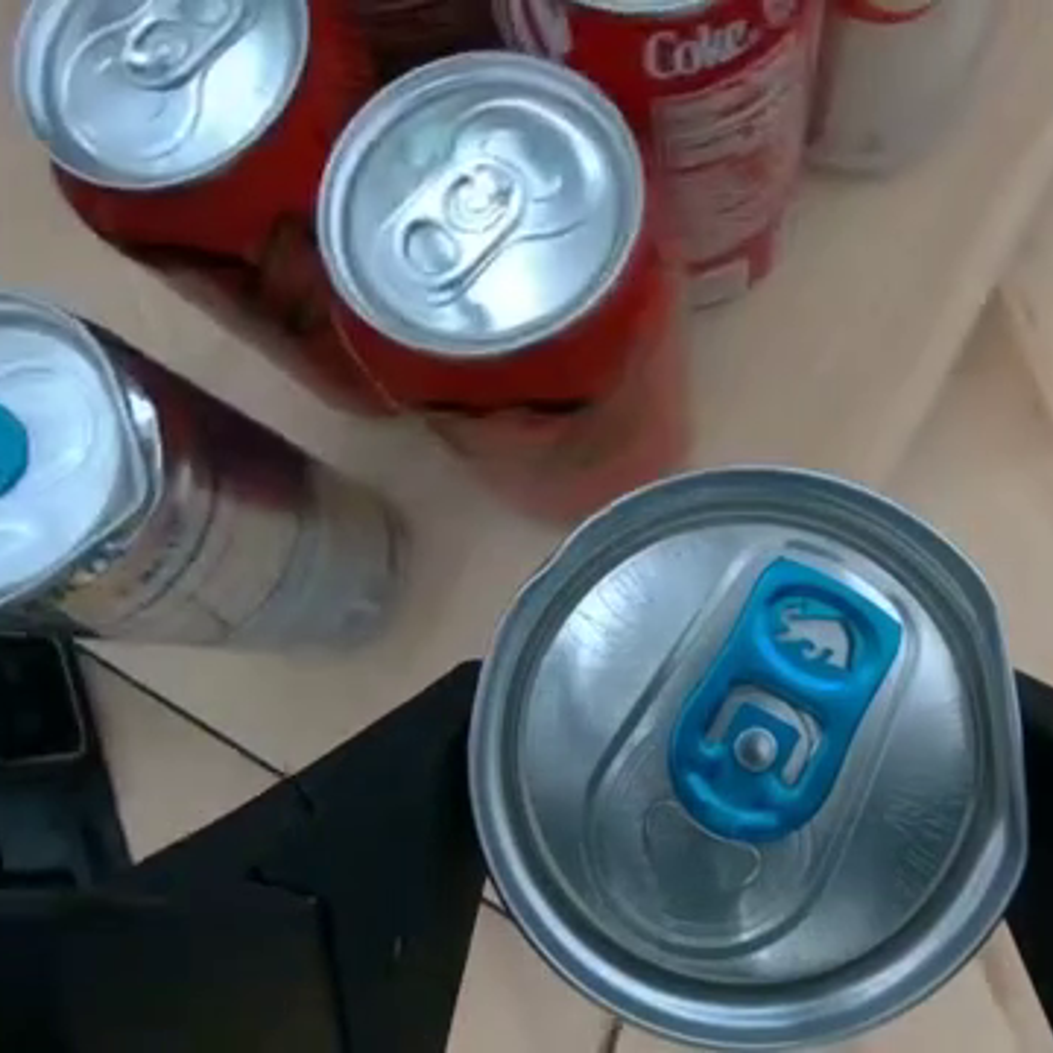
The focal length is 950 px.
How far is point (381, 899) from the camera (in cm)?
6.9
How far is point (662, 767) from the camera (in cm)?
9.0
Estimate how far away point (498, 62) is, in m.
0.158
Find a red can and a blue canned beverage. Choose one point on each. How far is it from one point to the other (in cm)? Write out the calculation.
Red can: pixel (498, 250), depth ≈ 15.1 cm
Blue canned beverage: pixel (51, 495), depth ≈ 14.1 cm
Offset in the image plane ≈ 7.6 cm
Depth offset = 15.1 - 14.1 = 1.0 cm
Distance = √(offset in the image plane² + depth offset²) = √(7.6² + 1.0²) = 7.7 cm
